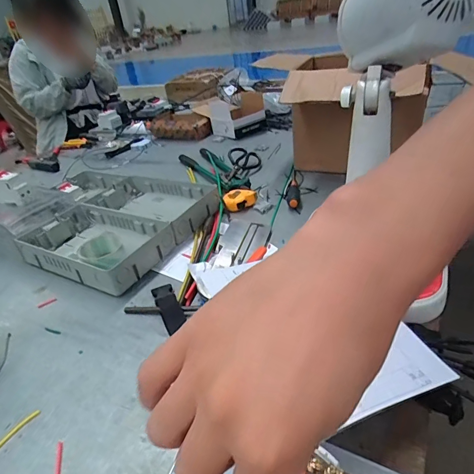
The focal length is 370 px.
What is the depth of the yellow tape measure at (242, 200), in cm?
90.0
